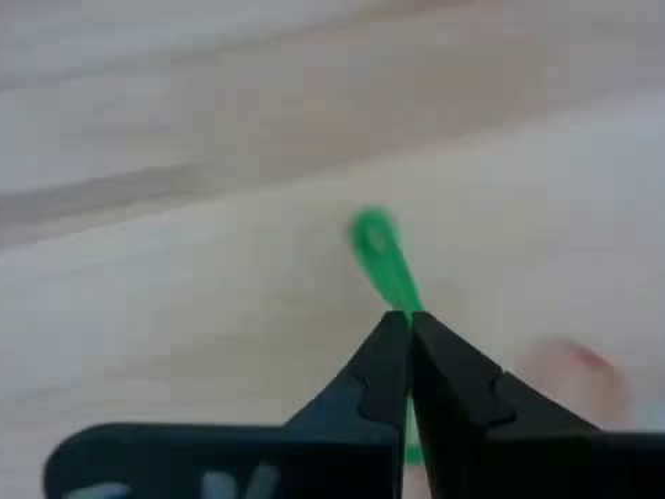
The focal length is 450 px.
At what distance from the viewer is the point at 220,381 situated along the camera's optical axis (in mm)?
148

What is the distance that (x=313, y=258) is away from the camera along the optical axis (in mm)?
151

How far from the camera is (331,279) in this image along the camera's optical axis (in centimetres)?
15.2

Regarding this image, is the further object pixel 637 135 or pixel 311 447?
pixel 637 135

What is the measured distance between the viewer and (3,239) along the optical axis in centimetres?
14.2

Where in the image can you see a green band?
[381, 261]

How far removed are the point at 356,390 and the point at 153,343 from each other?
101 millimetres

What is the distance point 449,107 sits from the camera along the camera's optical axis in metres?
0.156

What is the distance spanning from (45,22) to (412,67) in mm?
118

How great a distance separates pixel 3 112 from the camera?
0.142m

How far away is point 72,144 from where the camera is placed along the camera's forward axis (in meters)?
0.144

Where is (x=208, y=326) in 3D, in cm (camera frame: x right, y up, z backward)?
(-4.0, -2.5, -14.8)

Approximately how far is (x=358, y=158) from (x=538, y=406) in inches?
4.25

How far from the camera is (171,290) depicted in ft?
0.482

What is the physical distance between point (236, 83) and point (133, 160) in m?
0.041

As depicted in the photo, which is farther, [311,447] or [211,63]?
[211,63]

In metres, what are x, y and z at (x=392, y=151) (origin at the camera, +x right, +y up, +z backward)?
(0.021, 0.034, -0.154)

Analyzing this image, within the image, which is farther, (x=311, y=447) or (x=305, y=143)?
(x=305, y=143)
